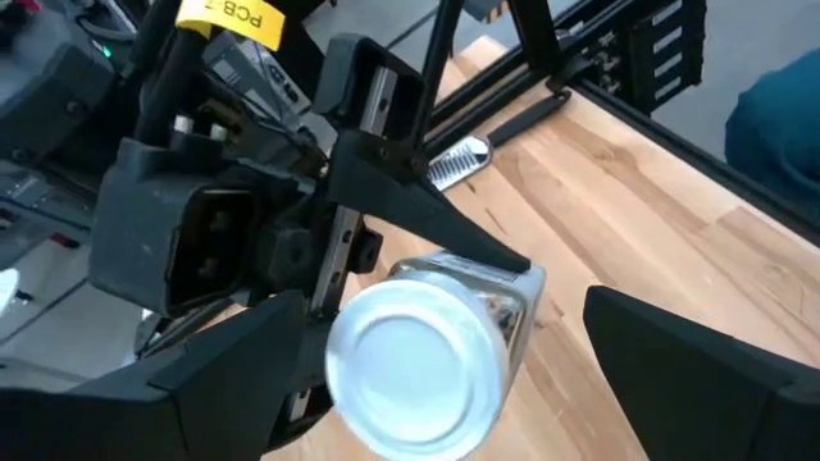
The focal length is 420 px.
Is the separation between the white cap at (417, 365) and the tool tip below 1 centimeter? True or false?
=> false
